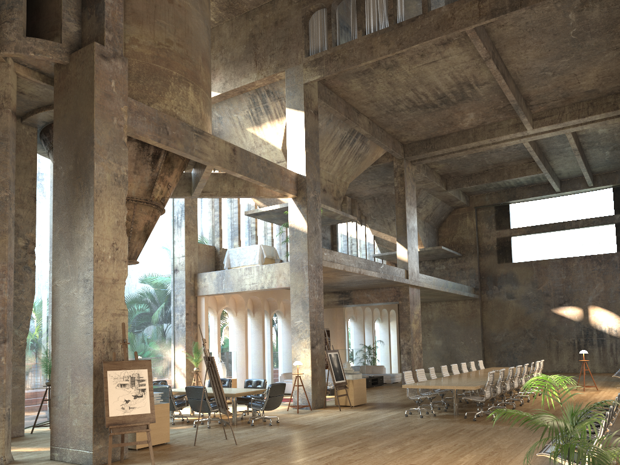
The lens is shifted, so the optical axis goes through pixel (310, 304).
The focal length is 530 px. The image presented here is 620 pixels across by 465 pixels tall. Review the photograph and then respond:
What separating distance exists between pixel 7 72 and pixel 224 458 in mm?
7035

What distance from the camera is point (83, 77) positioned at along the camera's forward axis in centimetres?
836

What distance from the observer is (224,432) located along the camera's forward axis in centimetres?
1057

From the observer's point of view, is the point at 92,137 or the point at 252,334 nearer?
the point at 92,137

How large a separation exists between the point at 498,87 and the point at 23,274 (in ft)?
46.3

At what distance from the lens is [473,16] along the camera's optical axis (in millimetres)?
12007

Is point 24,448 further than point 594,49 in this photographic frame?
No

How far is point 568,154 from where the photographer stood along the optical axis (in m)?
22.3

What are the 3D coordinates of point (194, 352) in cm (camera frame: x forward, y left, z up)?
(1606, 348, -144)

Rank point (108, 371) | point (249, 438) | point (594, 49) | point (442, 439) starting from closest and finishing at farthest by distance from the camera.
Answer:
point (108, 371) < point (442, 439) < point (249, 438) < point (594, 49)

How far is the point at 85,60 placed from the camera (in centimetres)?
836

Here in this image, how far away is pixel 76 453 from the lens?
8.00 meters

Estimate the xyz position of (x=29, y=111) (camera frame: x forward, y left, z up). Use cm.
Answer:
(1051, 554, 382)

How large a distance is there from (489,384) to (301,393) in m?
4.90

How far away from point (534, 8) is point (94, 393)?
495 inches

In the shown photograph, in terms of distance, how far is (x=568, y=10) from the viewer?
41.0ft

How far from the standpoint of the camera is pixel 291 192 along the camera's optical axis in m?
14.2

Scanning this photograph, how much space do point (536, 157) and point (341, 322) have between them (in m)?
10.5

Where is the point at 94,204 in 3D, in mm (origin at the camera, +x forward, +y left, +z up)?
(8069, 3264, 1518)

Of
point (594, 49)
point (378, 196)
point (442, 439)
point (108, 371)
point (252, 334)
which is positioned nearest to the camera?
point (108, 371)

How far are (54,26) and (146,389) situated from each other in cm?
756

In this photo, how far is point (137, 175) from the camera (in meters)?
11.2
